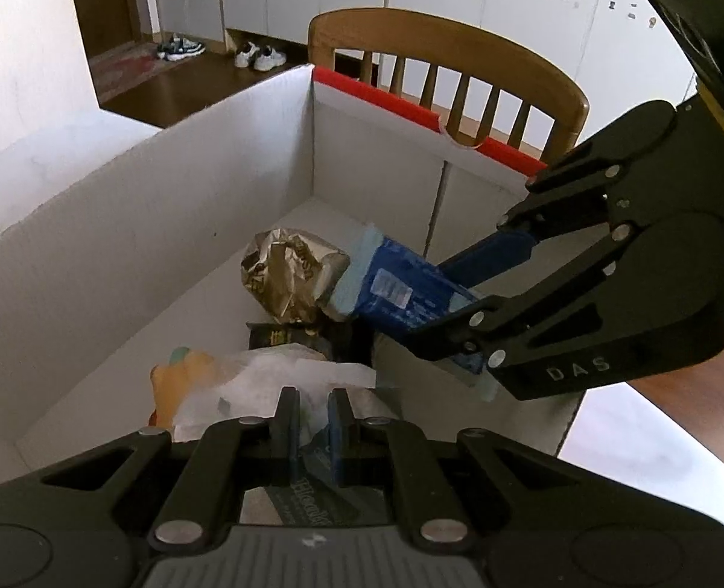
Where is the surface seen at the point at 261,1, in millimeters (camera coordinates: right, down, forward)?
(-450, -1430, 1859)

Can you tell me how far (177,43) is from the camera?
2.208 metres

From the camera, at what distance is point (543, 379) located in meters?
0.125

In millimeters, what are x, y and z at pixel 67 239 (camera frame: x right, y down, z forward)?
(-130, -25, 172)

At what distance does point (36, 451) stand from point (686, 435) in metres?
0.394

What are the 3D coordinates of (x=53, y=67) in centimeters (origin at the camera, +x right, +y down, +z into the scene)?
(-73.8, -56.5, 83.0)

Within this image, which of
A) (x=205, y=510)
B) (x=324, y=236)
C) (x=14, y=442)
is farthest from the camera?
(x=324, y=236)

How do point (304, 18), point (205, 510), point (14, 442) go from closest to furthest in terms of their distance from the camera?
point (205, 510), point (14, 442), point (304, 18)

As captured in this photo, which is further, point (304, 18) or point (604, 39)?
point (304, 18)

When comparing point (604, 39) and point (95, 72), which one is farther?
point (95, 72)

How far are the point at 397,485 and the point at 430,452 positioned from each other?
0.046 feet

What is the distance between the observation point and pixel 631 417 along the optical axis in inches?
9.59

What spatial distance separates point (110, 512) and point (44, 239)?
0.502ft

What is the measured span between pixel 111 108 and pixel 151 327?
2134 millimetres

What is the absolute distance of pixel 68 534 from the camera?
0.050 meters

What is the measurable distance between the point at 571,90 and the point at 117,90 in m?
2.241

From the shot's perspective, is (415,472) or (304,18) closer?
(415,472)

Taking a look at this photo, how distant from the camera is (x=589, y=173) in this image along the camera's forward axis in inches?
6.72

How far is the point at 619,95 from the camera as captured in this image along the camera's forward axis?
52.59 inches

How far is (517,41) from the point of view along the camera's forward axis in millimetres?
1421

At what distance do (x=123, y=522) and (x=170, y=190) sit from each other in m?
0.188

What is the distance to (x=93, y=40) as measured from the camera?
7.095 feet

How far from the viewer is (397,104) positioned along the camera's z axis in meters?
0.242
